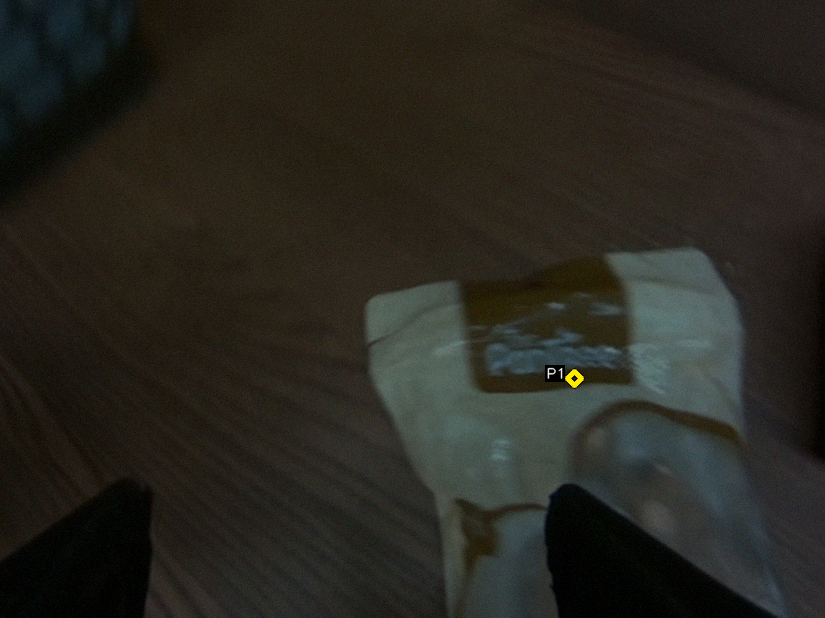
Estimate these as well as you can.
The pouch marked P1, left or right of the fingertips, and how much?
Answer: right: 3.5 inches
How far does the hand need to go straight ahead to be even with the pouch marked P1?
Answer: 5.1 inches
